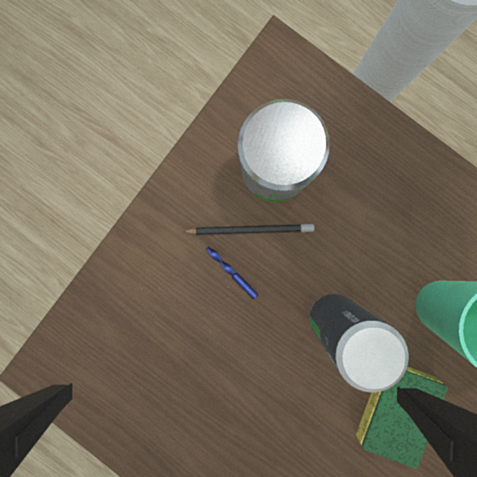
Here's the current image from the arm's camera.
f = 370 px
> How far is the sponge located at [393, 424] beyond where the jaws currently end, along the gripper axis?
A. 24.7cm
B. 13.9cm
A. 24.7cm
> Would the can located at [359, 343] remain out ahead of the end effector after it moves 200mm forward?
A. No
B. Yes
A. No
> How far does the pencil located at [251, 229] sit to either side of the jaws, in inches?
0.7in to the right
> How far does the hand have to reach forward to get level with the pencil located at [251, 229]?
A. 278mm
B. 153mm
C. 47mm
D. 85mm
A. 278mm
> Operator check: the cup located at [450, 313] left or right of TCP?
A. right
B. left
A. right
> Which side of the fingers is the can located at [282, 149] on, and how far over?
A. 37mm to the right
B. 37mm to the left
A. 37mm to the right
